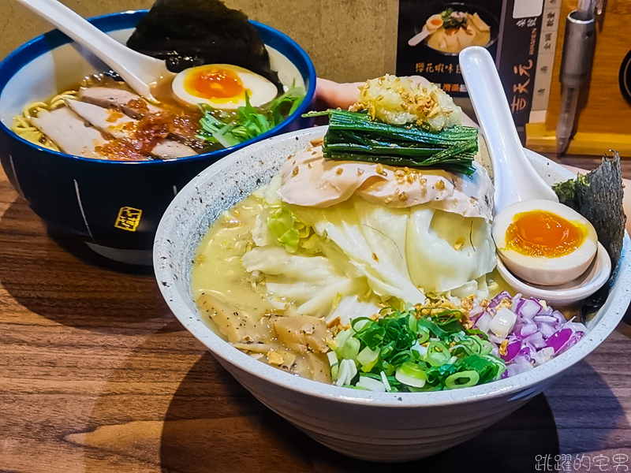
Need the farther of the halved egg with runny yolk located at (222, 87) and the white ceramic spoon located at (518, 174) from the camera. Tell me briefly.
Probably the halved egg with runny yolk.
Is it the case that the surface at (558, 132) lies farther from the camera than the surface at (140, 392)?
Yes.
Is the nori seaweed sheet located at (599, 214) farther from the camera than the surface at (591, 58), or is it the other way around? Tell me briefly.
The surface at (591, 58) is further away.
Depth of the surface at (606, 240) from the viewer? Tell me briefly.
It's roughly 37.8 centimetres from the lens.
